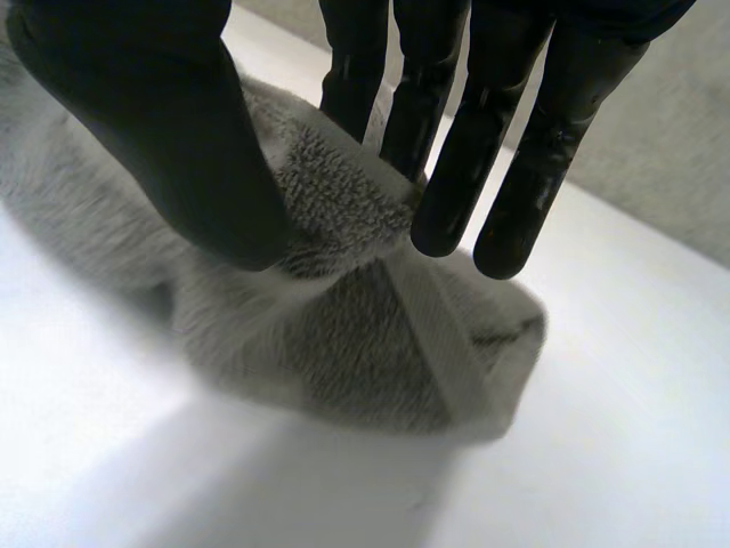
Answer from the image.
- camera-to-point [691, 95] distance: 0.508 meters
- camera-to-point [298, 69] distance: 0.666 meters
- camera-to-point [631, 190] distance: 0.571 meters
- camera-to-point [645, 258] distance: 0.481 meters
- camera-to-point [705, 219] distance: 0.539 meters
